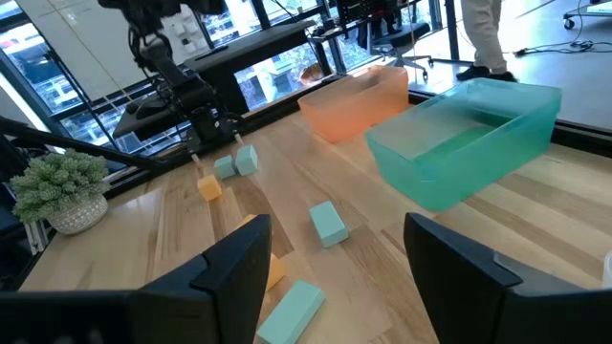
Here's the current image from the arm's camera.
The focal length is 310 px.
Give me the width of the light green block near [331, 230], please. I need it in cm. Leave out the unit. 2.8
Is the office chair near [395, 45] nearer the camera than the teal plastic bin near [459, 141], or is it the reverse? teal plastic bin
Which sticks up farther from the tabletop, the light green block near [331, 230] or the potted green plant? potted green plant
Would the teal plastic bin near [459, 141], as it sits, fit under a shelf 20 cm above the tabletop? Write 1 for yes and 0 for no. 1
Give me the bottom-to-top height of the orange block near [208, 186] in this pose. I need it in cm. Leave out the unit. 3.0
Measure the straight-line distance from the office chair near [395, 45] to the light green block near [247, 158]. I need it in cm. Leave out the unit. 311.3
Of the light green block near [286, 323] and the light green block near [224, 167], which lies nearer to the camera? light green block near [286, 323]
